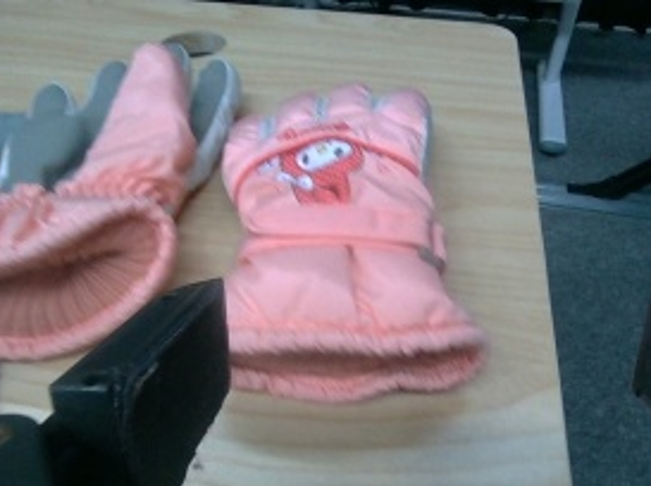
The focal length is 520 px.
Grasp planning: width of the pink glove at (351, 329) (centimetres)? 8 cm
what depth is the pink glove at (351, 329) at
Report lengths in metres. 0.16 m
